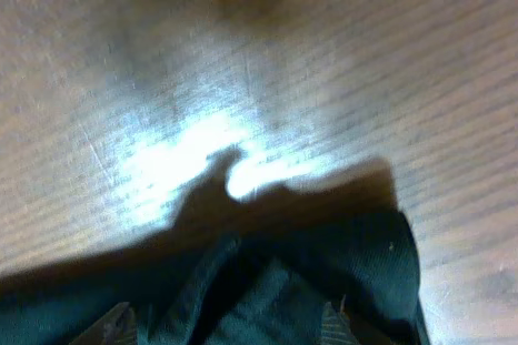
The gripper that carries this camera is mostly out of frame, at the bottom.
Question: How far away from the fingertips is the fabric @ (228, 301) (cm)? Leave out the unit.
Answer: 2.1

